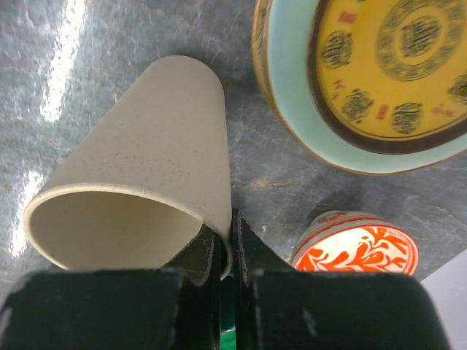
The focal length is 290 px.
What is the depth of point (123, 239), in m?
0.15
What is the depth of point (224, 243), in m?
0.10
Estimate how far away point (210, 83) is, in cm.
18.7
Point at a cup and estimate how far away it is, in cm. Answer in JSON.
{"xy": [343, 240], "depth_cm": 29.5}
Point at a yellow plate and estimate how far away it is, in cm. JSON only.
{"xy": [388, 58], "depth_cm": 18.9}
